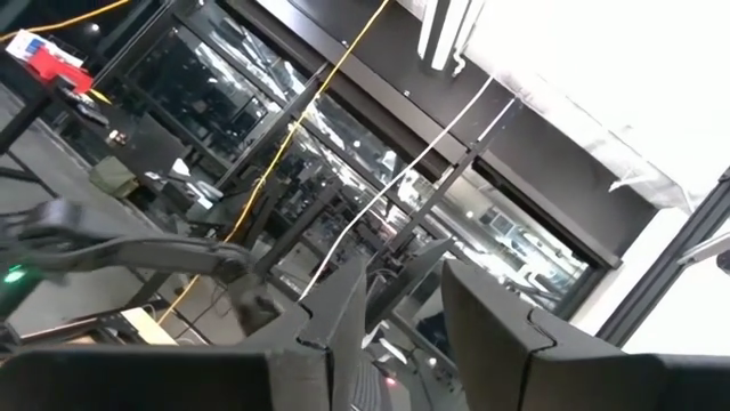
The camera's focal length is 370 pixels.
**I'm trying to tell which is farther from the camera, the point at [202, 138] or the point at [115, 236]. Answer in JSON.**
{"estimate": "point at [202, 138]"}

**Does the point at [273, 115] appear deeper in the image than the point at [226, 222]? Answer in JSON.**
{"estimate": true}

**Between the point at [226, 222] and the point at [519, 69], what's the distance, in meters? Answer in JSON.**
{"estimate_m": 2.65}

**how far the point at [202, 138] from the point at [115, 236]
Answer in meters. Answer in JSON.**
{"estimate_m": 3.49}

